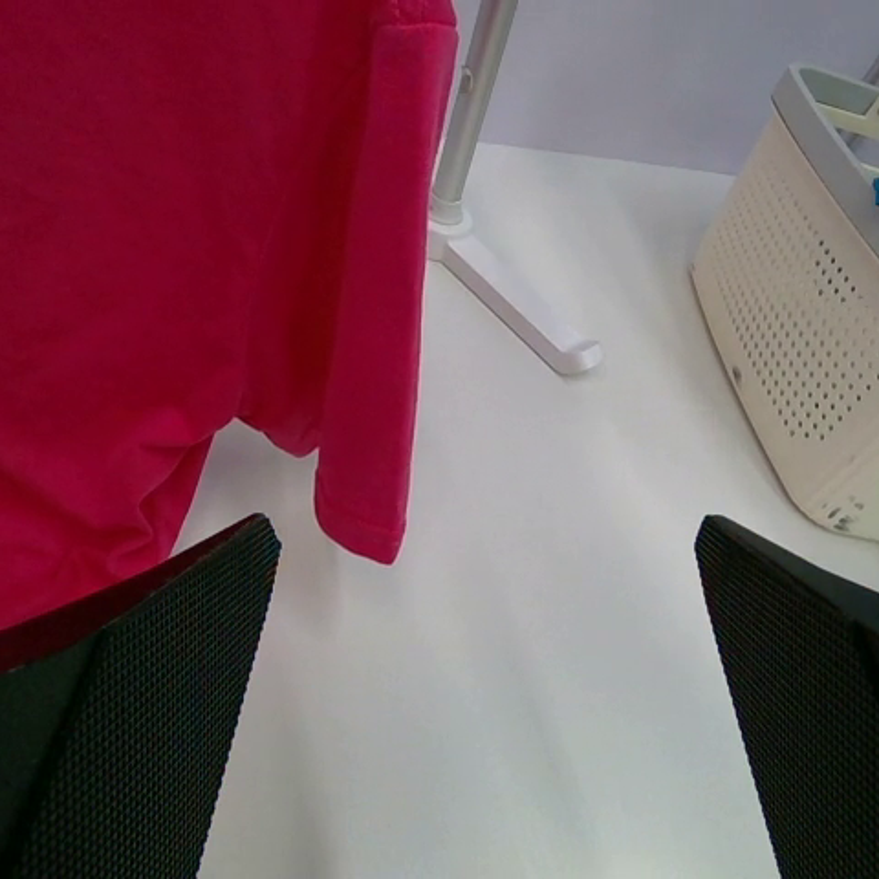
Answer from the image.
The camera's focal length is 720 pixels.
Operator: Gripper needs clearance from the cloth at (171, 196). Right or left? Answer in JSON.
Robot: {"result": "right"}
Operator: Would advancing the gripper 0.071m along its pointing direction leave the fingertips short of the point level with the cloth at (171, 196)? Answer in JSON.
Robot: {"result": true}
